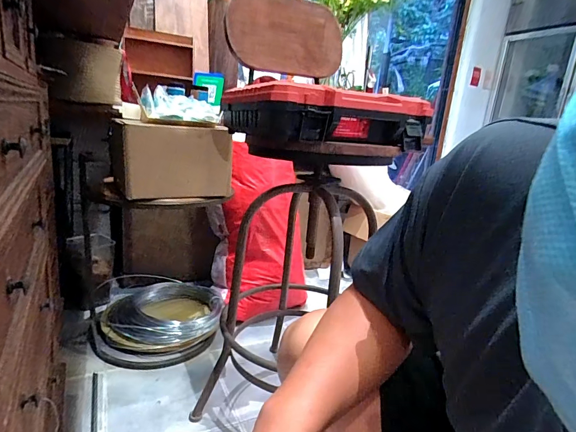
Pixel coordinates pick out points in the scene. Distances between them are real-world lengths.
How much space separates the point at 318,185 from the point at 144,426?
715 mm

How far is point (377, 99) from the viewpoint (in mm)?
688

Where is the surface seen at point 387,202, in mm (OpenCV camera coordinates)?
(461, -60, 1683)

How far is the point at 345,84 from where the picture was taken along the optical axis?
224.1cm

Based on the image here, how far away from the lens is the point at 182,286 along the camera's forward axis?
1.444 metres

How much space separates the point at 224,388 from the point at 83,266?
0.738m

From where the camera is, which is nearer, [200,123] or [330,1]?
[200,123]

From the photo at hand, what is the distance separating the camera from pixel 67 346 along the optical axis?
1.131m

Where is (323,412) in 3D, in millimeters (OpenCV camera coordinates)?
(34, 189, 351)

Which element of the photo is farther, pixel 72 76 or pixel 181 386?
pixel 72 76

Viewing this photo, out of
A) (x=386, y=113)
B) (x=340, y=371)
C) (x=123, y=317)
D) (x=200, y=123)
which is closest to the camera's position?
(x=340, y=371)

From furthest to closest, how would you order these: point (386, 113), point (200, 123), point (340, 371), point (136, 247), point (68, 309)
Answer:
point (136, 247) > point (68, 309) > point (200, 123) > point (386, 113) > point (340, 371)

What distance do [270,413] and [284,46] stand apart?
2.679 feet

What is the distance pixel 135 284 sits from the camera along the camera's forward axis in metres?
1.516

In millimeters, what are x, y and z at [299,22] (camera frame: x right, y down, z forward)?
(31, -496, 935)

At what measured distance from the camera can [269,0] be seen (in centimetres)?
85.5

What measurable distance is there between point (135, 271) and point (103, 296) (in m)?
0.150

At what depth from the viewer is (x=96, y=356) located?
1096 mm

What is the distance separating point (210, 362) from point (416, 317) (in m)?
0.897

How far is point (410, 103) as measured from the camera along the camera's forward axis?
718 millimetres

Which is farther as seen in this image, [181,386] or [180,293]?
[180,293]

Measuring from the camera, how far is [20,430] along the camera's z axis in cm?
43.4

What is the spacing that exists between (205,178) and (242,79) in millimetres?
1236
